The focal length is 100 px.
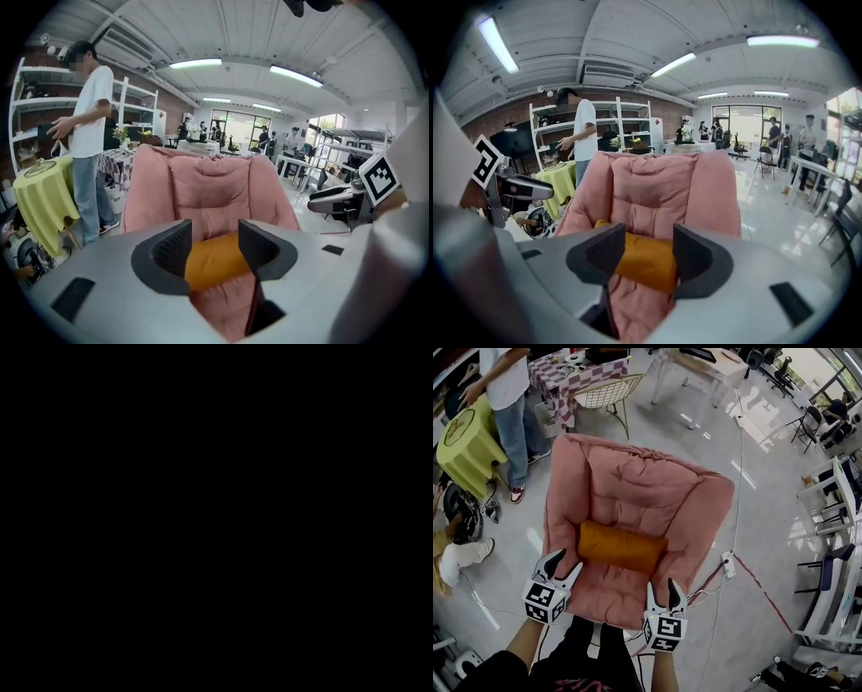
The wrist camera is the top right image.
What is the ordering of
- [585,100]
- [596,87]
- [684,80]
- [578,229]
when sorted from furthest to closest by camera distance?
1. [684,80]
2. [596,87]
3. [585,100]
4. [578,229]

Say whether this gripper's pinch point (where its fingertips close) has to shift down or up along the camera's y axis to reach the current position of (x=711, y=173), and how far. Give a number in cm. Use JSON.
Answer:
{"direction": "up", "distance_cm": 5.1}

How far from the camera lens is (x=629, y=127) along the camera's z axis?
3045mm

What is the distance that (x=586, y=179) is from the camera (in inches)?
16.94

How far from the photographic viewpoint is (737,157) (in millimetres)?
3494

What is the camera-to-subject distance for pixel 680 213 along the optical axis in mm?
363

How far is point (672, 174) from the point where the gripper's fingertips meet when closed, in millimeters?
288

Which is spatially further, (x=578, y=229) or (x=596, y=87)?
(x=596, y=87)

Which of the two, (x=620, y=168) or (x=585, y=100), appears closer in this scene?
(x=620, y=168)

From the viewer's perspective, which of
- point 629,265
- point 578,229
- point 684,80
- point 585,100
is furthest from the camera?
point 684,80

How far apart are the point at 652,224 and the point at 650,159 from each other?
27.5 centimetres

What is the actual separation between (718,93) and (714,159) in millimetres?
4409

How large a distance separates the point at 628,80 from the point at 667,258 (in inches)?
131.78

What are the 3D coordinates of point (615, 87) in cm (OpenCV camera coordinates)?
(-90.7, -245.1, 234.2)

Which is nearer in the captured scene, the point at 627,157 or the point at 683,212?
the point at 683,212

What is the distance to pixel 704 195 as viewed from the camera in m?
0.299

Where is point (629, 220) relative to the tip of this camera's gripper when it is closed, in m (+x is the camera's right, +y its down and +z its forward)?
(-0.074, 0.161, 0.321)

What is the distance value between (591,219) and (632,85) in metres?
3.548

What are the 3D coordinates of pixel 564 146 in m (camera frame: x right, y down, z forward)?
(-0.780, -0.248, 0.789)

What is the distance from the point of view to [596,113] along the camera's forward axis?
233.7cm

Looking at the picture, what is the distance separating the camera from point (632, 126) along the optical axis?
312.2cm

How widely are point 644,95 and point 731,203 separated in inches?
159.42

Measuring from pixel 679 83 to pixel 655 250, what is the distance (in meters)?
4.430

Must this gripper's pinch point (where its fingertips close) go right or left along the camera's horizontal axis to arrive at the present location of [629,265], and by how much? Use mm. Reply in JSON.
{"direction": "left", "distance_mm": 46}

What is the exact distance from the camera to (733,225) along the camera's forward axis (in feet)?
0.645

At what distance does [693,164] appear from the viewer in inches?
14.41

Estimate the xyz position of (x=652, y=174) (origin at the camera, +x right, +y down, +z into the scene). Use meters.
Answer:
(0.018, 0.005, 0.396)
